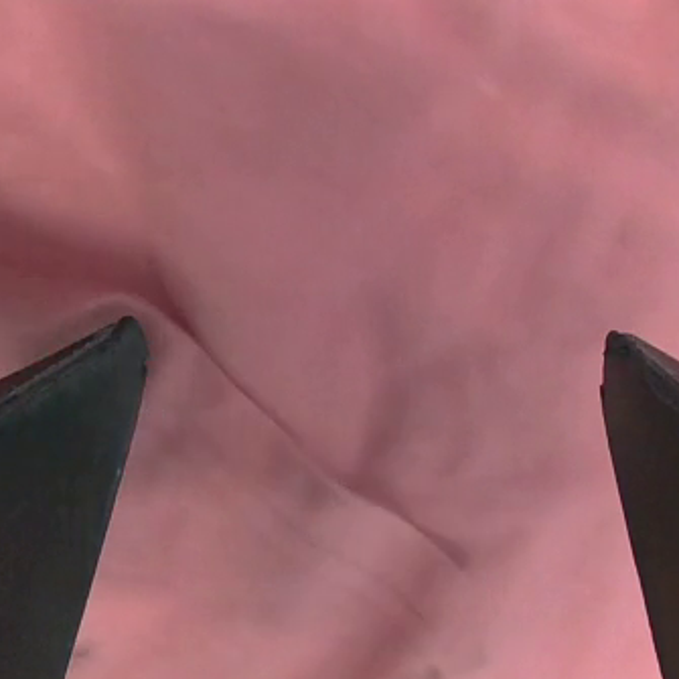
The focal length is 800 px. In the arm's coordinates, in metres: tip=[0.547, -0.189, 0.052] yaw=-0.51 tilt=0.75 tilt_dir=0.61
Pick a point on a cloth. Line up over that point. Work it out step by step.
Cloth: pixel (394, 80)
Going straight down, the gripper lands at: (327, 304)
Error right in the image ≈ 0.014 m
Error up in the image ≈ 0.049 m
Image right, in the arm's axes = (cos(yaw), sin(yaw)) = (cos(-0.51), sin(-0.51)) = (0.873, -0.488)
Image up, in the arm's axes = (-sin(yaw), cos(yaw)) = (0.488, 0.873)
Move = error right × image right + error up × image up = 0.014 × (0.873, -0.488) + 0.049 × (0.488, 0.873) = (0.036, 0.036) m
Goal = tip + move = (0.547, -0.189) + (0.036, 0.036) = (0.583, -0.153) m
Distance to move = √(0.036² + 0.036²) = 0.051 m
Lined up before moving (within 0.02 m)? 0.051 ≥ 0.02, so no
